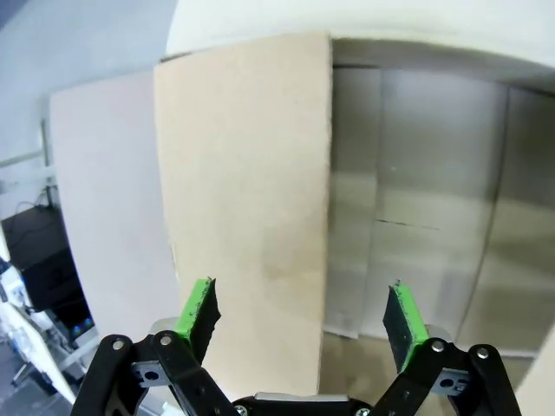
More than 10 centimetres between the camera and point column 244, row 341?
yes
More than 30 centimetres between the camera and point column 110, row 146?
yes
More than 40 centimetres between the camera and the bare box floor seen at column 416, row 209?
no
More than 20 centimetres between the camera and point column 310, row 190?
no
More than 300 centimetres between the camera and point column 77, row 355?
no
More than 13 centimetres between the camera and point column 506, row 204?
yes
